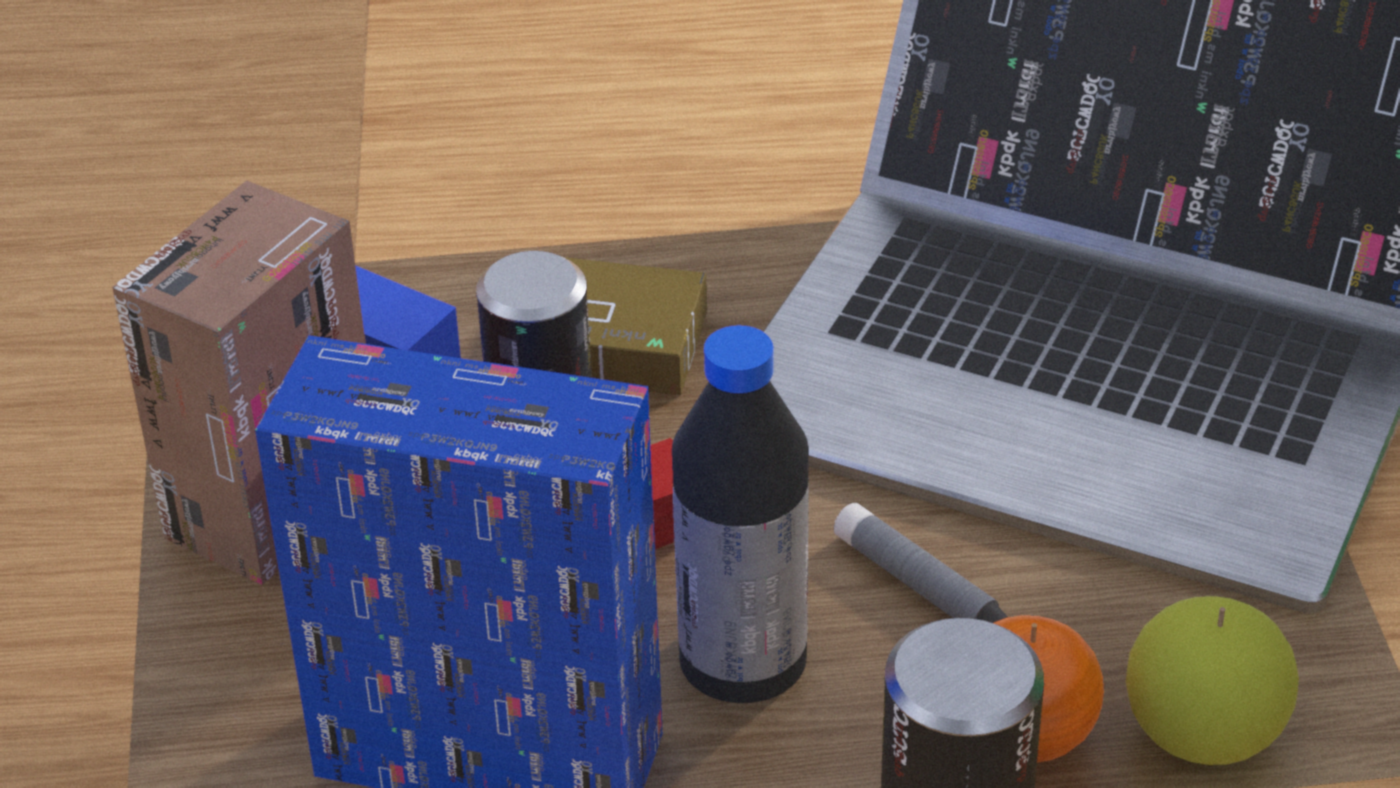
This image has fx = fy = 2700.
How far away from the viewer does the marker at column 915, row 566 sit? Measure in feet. Looking through the camera, the marker at column 915, row 566 is about 4.3ft away.
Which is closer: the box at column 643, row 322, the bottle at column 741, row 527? Of the box at column 643, row 322 and the bottle at column 741, row 527, the lower depth value goes to the bottle.
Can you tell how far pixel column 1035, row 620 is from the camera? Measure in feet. The image puts pixel column 1035, row 620 at a depth of 4.0ft.
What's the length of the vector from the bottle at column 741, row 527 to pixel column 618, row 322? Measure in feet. Pixel column 618, row 322 lies at a distance from the bottle at column 741, row 527 of about 0.9ft.
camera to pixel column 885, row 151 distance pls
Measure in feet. Pixel column 885, row 151 is at a depth of 5.1ft.
